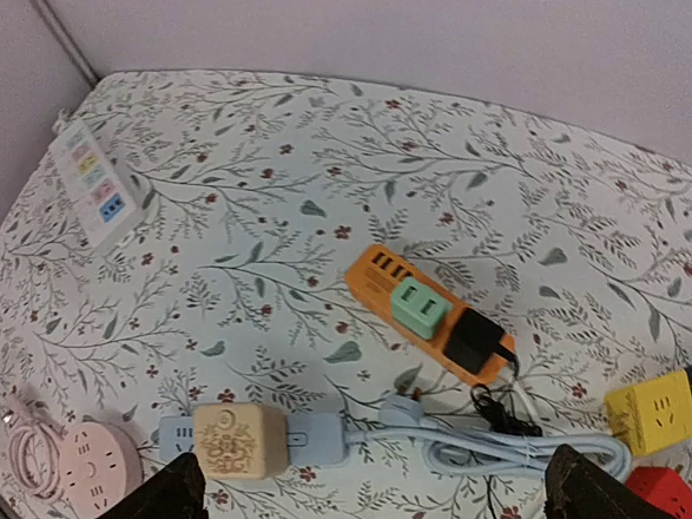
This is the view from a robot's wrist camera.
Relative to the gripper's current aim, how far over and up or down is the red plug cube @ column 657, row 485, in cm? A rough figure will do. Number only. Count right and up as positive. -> [22, -16]
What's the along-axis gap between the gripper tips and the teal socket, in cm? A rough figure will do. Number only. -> 19
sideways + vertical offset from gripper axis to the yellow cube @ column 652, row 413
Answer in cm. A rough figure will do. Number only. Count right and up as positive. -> [22, -12]
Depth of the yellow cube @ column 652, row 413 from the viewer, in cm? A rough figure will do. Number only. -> 25
